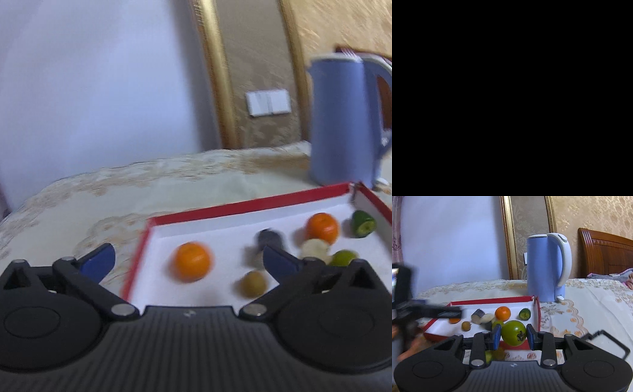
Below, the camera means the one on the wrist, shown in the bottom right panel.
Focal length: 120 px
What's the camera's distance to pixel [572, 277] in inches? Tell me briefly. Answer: 39.6 in or so.
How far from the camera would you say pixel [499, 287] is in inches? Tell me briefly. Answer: Roughly 24.7 in from the viewpoint.
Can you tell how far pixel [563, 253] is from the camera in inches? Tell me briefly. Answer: Looks like 12.2 in.
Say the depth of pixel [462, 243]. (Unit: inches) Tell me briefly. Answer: About 38.2 in from the camera.
